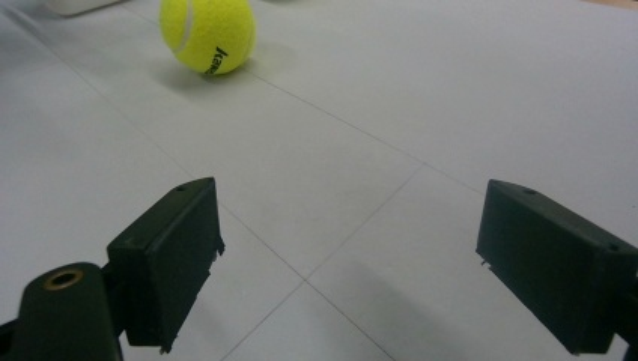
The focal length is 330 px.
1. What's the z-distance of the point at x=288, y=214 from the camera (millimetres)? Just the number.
162
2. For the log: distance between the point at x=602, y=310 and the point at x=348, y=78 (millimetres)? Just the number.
210
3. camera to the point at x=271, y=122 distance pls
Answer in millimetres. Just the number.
213
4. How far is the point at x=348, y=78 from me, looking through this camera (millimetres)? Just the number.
245
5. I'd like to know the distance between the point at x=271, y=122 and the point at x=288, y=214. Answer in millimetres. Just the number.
76
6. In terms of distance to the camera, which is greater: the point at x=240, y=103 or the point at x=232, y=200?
point at x=240, y=103
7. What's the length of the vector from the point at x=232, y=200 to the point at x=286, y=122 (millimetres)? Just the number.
69
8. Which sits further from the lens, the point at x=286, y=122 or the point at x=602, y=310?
point at x=286, y=122
